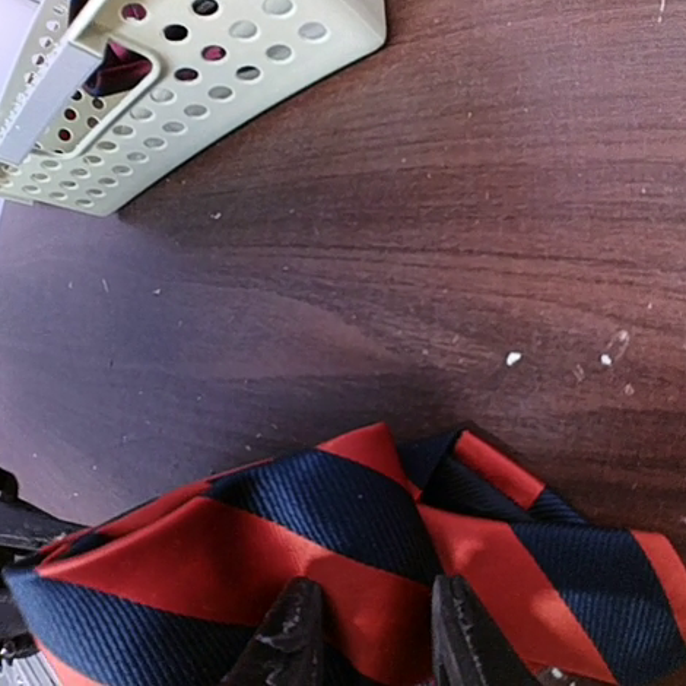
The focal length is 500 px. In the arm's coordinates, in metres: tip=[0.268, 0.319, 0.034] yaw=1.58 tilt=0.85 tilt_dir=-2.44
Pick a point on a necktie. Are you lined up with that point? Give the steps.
Necktie: at (152, 597)
Where the gripper would land if lowered vertically: (376, 598)
Offset right in the picture: about -0.022 m
Offset up in the picture: about 0.004 m
Picture right, in the arm's axes = (cos(yaw), sin(yaw)) = (cos(1.58), sin(1.58)) = (-0.009, 1.000)
Picture up, in the arm's axes = (-sin(yaw), cos(yaw)) = (-1.000, -0.009)
Move = offset right * picture right + offset up * picture up = -0.022 * (-0.009, 1.000) + 0.004 * (-1.000, -0.009) = (-0.004, -0.022) m
New position = tip + move = (0.268, 0.319) + (-0.004, -0.022) = (0.264, 0.297) m
Length of the move = sqrt((-0.004)^2 + (-0.022)^2) = 0.022 m
Lined up (within 0.02 m)? 0.022 >= 0.02, so no
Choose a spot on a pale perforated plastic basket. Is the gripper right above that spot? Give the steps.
Pale perforated plastic basket: at (231, 50)
Where the gripper would land if lowered vertically: (376, 598)
Offset right in the picture: about -0.042 m
Offset up in the picture: about 0.152 m
Picture right, in the arm's axes = (cos(yaw), sin(yaw)) = (cos(1.58), sin(1.58)) = (-0.009, 1.000)
Picture up, in the arm's axes = (-sin(yaw), cos(yaw)) = (-1.000, -0.009)
Move = offset right * picture right + offset up * picture up = -0.042 * (-0.009, 1.000) + 0.152 * (-1.000, -0.009) = (-0.152, -0.043) m
New position = tip + move = (0.268, 0.319) + (-0.152, -0.043) = (0.116, 0.276) m
Length of the move = sqrt((-0.152)^2 + (-0.043)^2) = 0.158 m
Lined up (within 0.02 m)? 0.158 >= 0.02, so no
